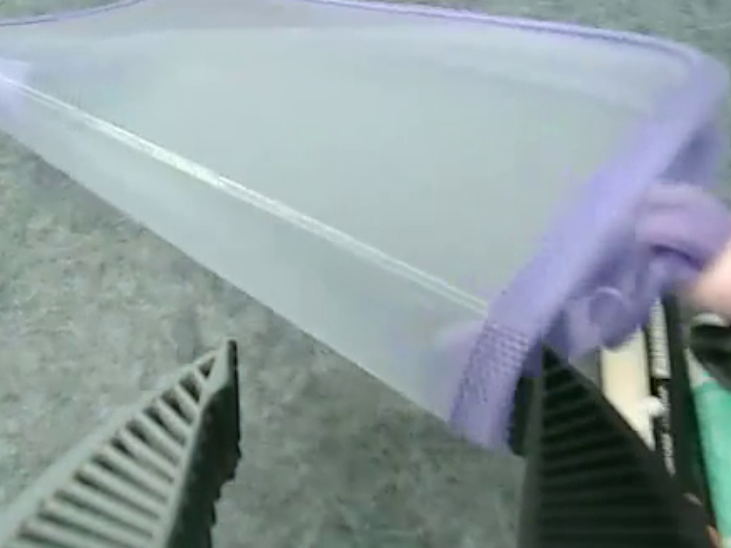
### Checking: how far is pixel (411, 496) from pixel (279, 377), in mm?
That's roughly 50 mm.

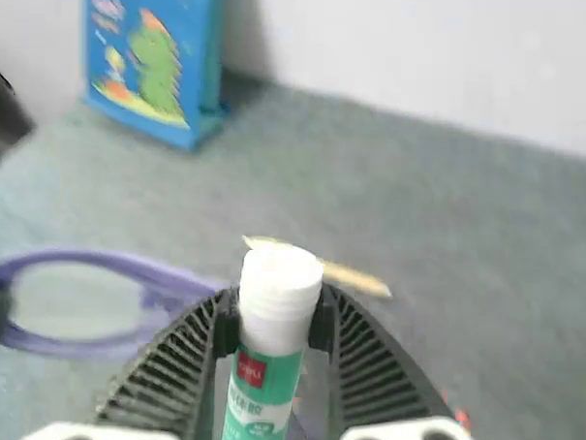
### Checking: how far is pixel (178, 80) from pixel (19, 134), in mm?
That's roughly 975 mm.

